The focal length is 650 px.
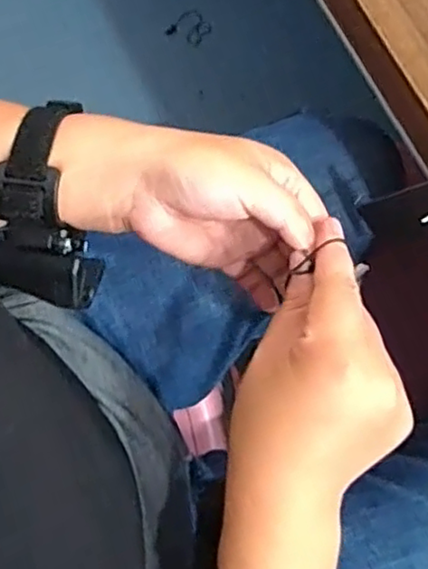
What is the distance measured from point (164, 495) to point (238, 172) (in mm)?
196

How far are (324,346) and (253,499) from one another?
7.6 cm

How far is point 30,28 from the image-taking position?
3.784 ft

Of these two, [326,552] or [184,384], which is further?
[184,384]

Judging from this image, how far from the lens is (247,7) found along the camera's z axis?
108.7 centimetres

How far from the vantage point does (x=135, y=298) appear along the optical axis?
47.4 cm

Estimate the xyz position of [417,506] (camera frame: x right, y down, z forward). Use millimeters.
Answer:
(133, 141, 449)

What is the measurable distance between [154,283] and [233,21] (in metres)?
0.779

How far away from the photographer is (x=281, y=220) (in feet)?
1.067

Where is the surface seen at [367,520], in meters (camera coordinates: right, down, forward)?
(0.102, 0.151, 0.456)

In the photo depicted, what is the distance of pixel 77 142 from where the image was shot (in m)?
0.337

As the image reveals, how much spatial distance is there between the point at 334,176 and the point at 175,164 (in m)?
0.184

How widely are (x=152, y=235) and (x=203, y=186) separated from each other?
0.166ft

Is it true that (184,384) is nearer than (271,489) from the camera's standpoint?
No

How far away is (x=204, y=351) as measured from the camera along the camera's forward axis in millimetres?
510

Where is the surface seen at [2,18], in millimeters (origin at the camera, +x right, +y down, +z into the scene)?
(-389, -490, 1156)

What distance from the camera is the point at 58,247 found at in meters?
0.369

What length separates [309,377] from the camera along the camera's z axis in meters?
0.295

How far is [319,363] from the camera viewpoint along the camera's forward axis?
29.2cm

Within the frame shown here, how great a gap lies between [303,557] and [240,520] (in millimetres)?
33
